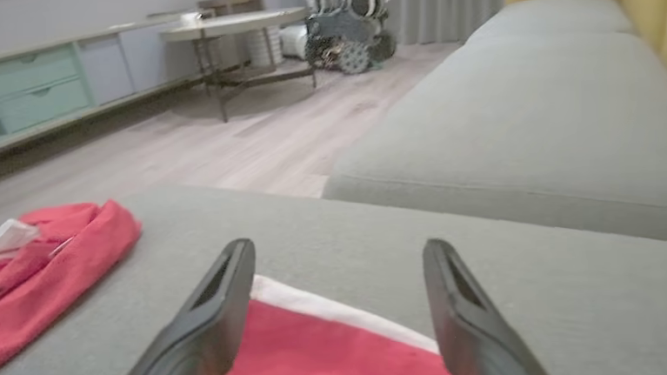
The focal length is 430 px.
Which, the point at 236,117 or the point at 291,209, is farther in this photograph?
the point at 236,117

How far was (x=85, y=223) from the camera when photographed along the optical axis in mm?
419

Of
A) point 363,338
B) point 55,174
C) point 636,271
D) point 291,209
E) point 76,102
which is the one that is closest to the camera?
point 363,338

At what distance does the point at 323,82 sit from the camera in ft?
9.048

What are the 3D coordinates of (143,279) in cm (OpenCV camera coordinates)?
(-17.4, 8.4, 38.7)

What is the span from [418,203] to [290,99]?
78.49 inches

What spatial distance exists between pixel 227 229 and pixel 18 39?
2345 mm

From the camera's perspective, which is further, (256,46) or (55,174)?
(256,46)

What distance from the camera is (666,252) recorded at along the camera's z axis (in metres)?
0.335

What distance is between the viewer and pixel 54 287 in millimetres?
358

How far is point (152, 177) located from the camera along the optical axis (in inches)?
65.70

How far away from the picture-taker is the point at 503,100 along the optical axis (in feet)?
2.501

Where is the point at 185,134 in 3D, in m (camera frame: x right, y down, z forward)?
(-0.722, -0.257, 2.124)

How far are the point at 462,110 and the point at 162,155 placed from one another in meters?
1.482

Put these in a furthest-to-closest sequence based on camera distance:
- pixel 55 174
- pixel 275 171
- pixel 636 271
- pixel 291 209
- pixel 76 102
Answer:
pixel 76 102, pixel 55 174, pixel 275 171, pixel 291 209, pixel 636 271

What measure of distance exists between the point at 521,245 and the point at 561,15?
1677 mm

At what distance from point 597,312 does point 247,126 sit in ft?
6.421

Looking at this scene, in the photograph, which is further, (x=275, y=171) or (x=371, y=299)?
(x=275, y=171)

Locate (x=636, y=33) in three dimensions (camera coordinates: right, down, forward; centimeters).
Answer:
(98.0, -49.7, 140.1)

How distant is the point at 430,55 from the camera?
3123mm

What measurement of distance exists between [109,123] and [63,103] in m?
0.473

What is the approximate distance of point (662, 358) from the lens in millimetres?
239

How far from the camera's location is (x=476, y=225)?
1.328ft
